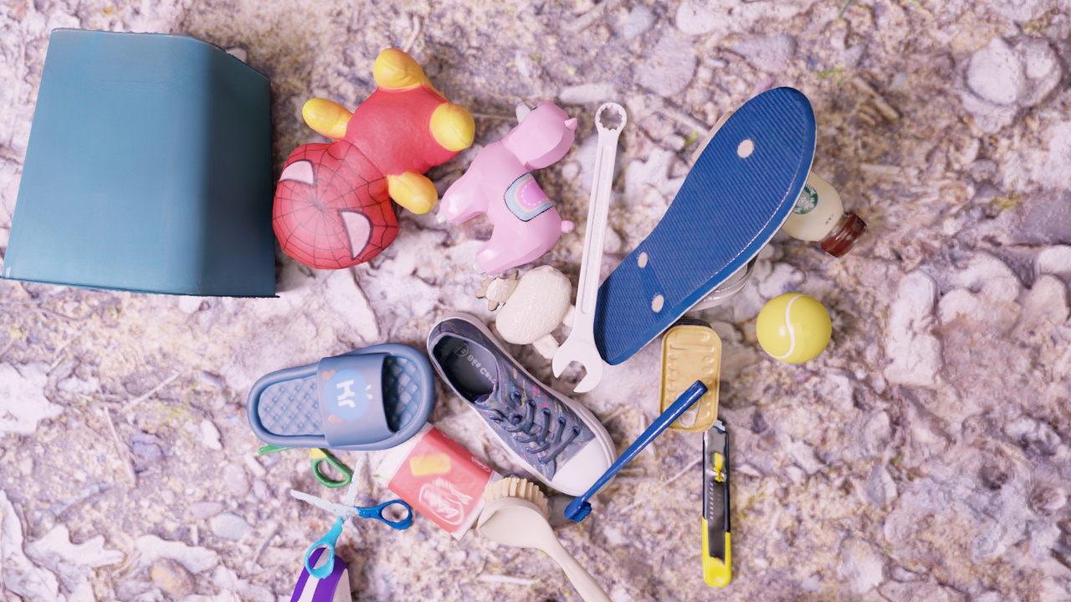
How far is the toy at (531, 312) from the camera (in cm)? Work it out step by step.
Edge pixels: (477, 294), (571, 294)
Physical span across the view ~ 9.1 cm
Apparent span = 571 - 477 = 94 px
Focal length ~ 770 px
Depth = focal length * physical span / apparent span = 770 * 9.1 / 94 = 74.5 cm
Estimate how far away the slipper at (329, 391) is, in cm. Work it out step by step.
Edge pixels: (249, 424), (434, 384)
Physical span across the view ~ 18.7 cm
Apparent span = sqrt((434 - 249)**2 + (424 - 384)**2) = 189 px
Depth = focal length * physical span / apparent span = 770 * 18.7 / 189 = 76.2 cm
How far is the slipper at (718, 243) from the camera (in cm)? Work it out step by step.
Edge pixels: (808, 99), (609, 363)
Physical span across the view ~ 28.4 cm
Apparent span = sqrt((808 - 609)**2 + (363 - 99)**2) = 331 px
Depth = focal length * physical span / apparent span = 770 * 28.4 / 331 = 66.1 cm
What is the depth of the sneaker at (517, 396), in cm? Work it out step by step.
Edge pixels: (428, 334), (601, 475)
Physical span across the view ~ 21.5 cm
Apparent span = sqrt((601 - 428)**2 + (475 - 334)**2) = 223 px
Depth = focal length * physical span / apparent span = 770 * 21.5 / 223 = 74.2 cm
